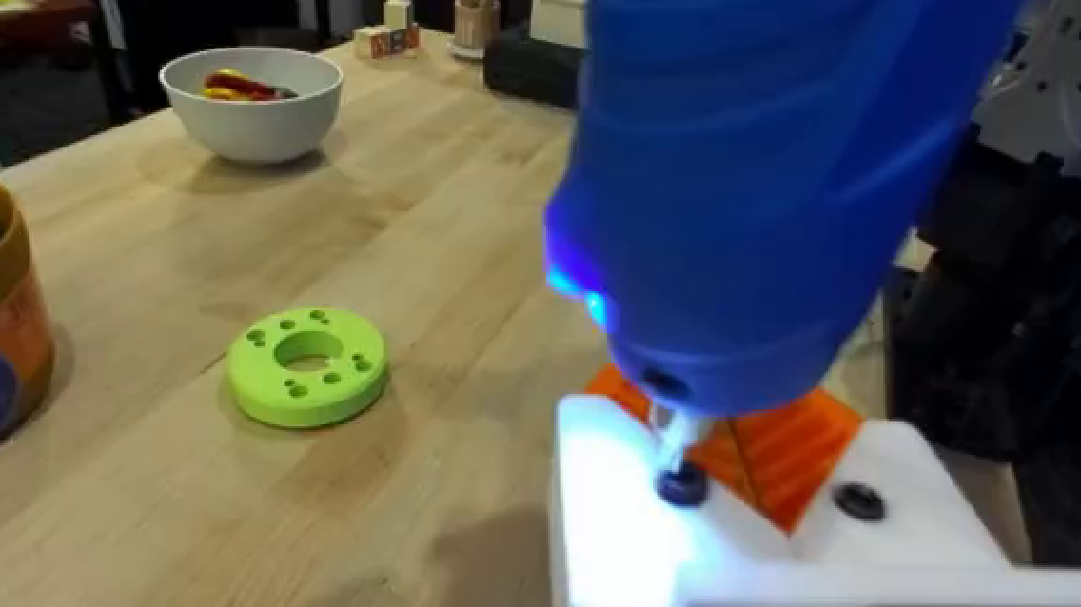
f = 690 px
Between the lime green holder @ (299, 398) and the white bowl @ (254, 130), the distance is 30.2 centimeters.
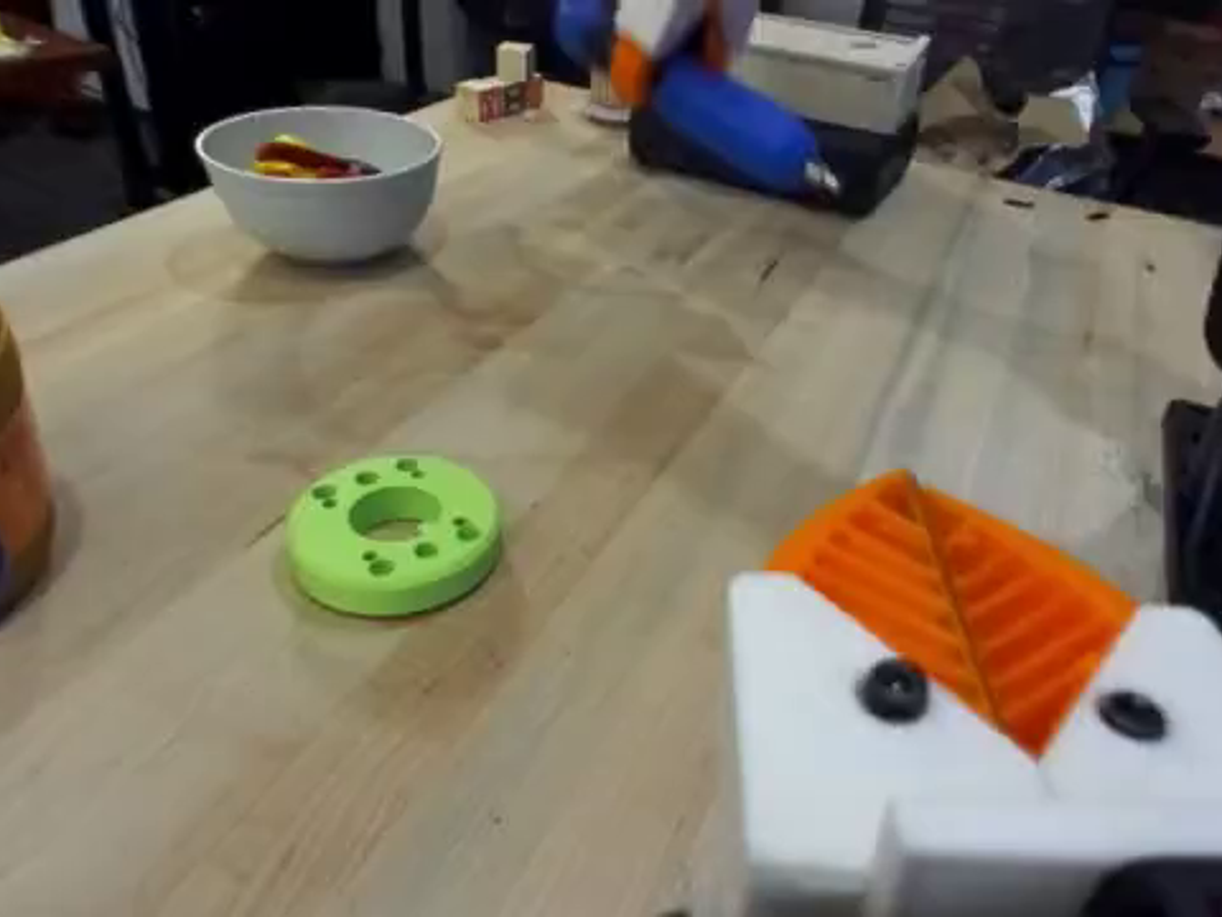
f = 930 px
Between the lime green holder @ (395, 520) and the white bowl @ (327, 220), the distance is 25.2 centimeters.
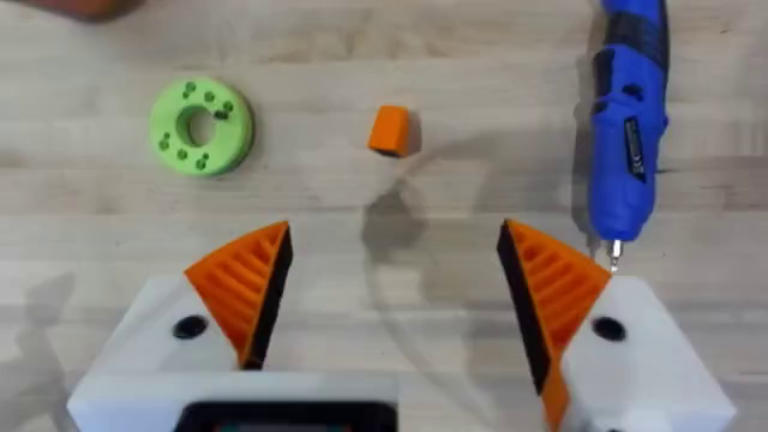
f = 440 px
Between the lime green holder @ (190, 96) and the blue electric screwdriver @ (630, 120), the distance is 36.1 centimeters.
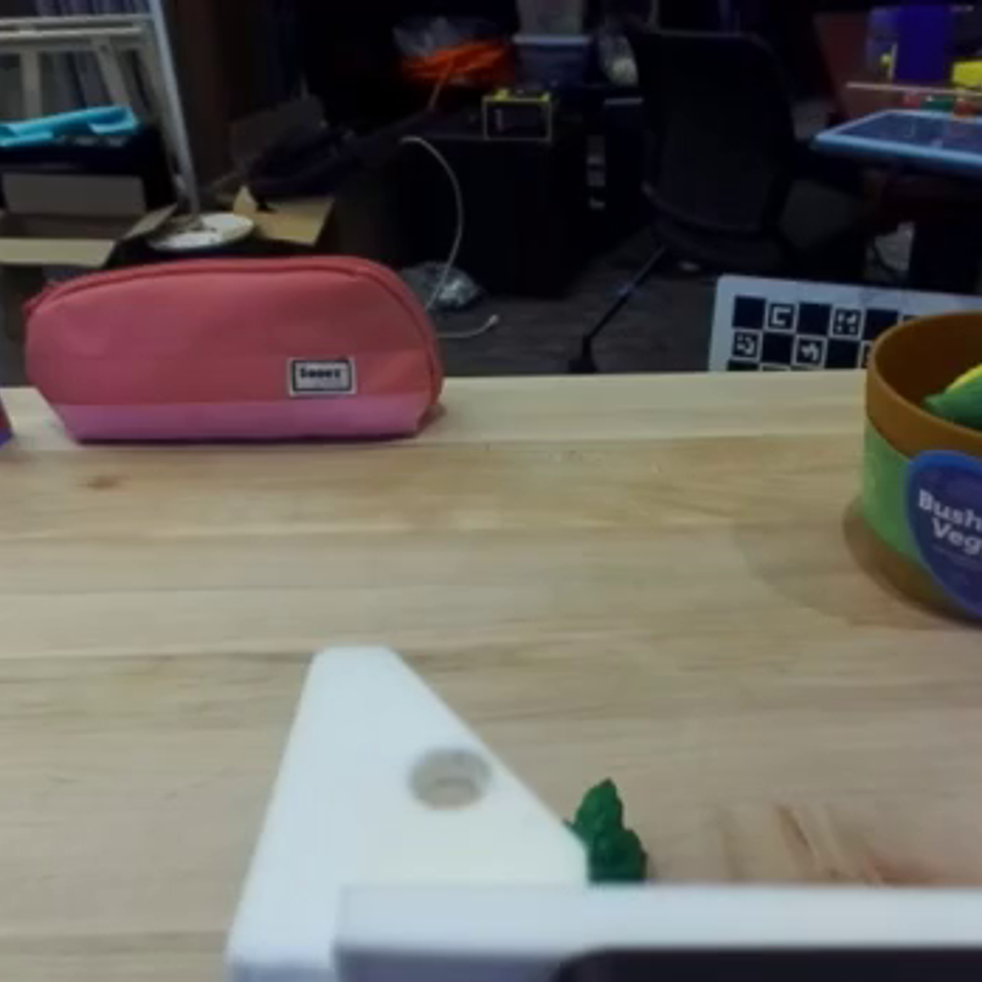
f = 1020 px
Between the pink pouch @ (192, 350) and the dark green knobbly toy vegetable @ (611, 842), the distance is 39.1 centimeters.
